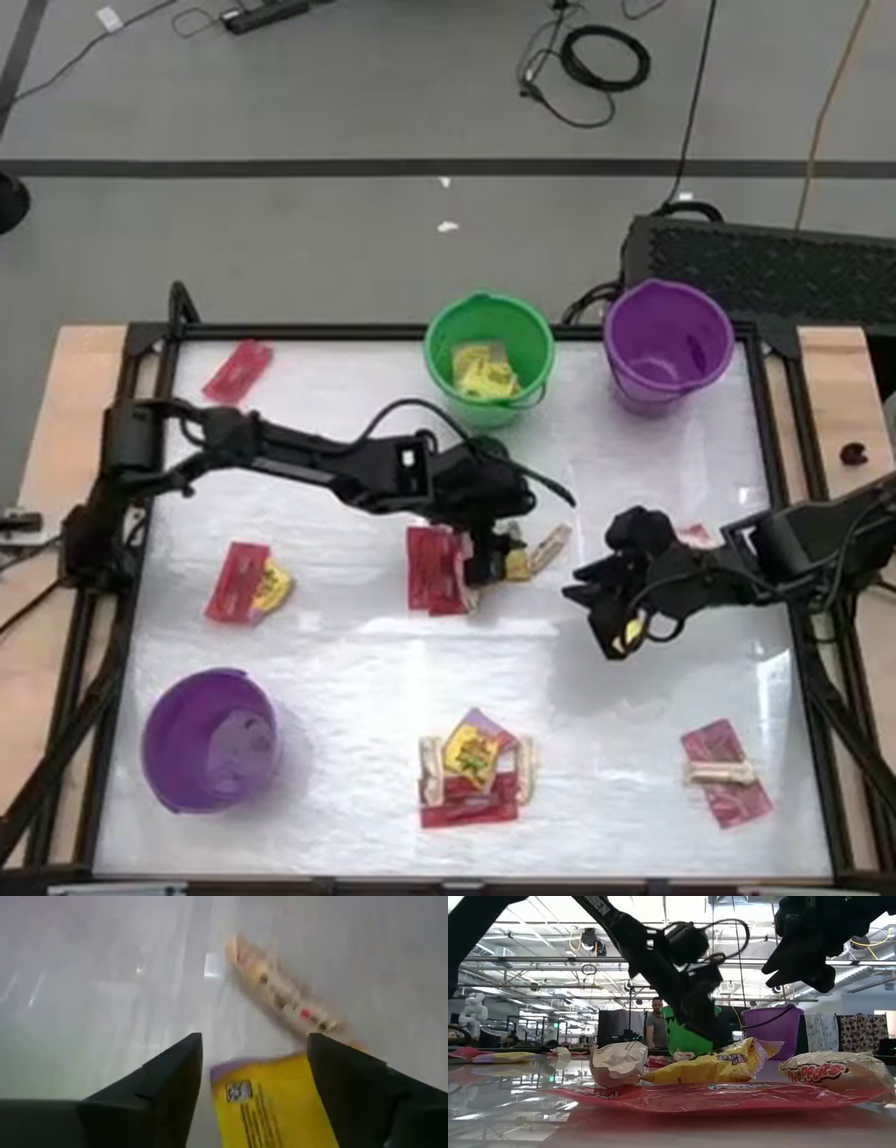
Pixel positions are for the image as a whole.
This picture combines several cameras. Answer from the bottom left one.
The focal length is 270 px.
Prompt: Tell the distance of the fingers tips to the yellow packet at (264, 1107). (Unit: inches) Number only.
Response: 1.3

